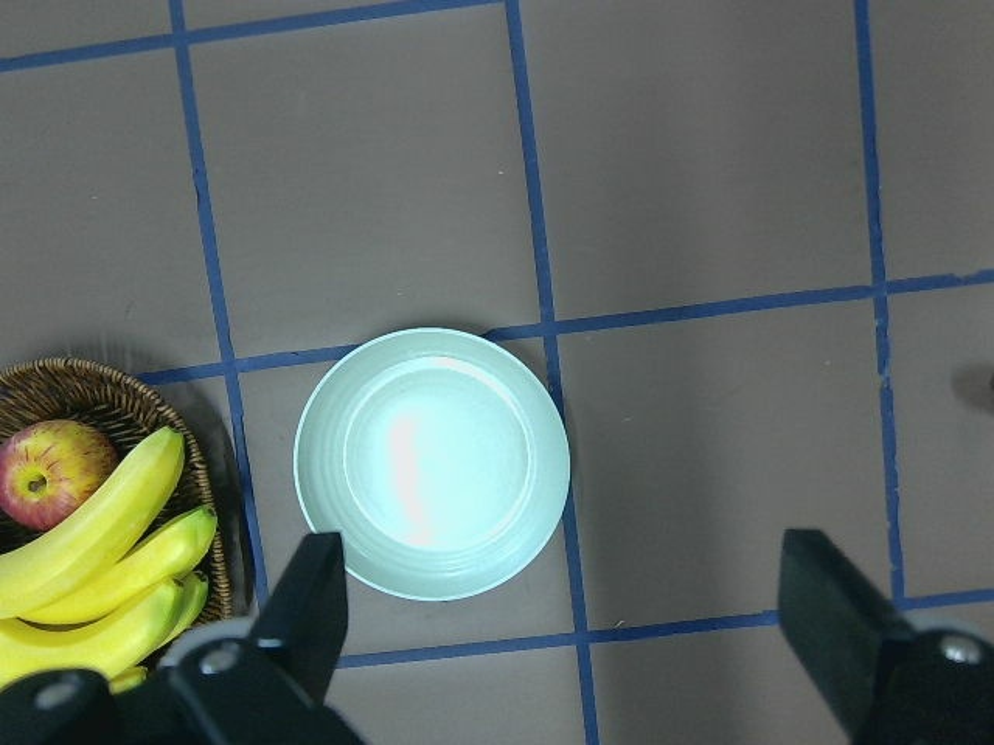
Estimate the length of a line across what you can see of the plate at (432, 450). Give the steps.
Actual size ~ 19.6 cm
Edges: (340, 361), (525, 566)
Size in pixels = sqrt((525 - 340)**2 + (566 - 361)**2) = 276 px
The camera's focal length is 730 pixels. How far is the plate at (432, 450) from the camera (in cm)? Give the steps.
Distance from the camera = focal length * actual size / size in pixels = 730 * 19.6 / 276 = 51.8 cm
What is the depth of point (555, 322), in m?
0.525
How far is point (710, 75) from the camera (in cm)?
50.6
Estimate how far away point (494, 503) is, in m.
0.532
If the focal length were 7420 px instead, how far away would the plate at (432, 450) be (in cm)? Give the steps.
Distance from the camera = focal length * actual size / size in pixels = 7420 * 19.6 / 276 = 526.9 cm
